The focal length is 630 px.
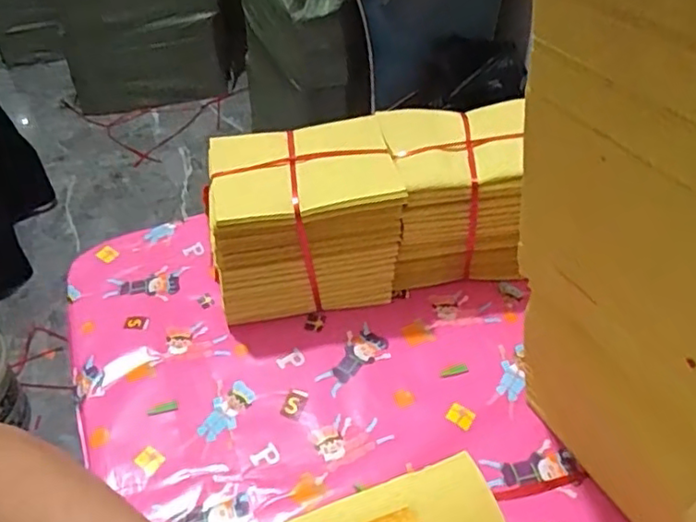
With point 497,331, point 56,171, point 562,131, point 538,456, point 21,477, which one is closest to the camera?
point 21,477

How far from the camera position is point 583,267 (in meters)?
0.396

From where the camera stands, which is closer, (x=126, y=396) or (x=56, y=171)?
(x=126, y=396)

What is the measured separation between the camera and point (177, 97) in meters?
2.196

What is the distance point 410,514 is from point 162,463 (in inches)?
8.38

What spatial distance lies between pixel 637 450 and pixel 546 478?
94mm

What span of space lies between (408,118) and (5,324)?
4.385 feet

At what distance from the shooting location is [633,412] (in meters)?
0.421

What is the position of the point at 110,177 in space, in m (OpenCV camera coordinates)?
(-0.724, -0.255, 1.852)

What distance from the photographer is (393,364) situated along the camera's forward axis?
22.59 inches

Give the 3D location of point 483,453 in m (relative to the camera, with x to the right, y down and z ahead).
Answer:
(0.106, 0.152, 0.518)

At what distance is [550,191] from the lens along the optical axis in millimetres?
381

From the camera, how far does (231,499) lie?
490 mm

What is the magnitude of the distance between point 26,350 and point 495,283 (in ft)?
4.192

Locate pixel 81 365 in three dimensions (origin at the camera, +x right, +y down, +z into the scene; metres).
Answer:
(-0.245, 0.096, 0.569)

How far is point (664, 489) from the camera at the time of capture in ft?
1.362

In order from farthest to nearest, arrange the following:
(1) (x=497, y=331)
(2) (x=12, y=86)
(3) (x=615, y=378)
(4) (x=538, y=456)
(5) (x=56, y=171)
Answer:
(2) (x=12, y=86) > (5) (x=56, y=171) > (1) (x=497, y=331) > (4) (x=538, y=456) > (3) (x=615, y=378)

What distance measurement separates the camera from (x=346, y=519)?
0.406 metres

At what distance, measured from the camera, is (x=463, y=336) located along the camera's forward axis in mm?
598

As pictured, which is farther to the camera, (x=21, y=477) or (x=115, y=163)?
(x=115, y=163)

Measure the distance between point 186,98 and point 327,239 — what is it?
1.821 meters

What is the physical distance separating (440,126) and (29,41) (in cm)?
238.1
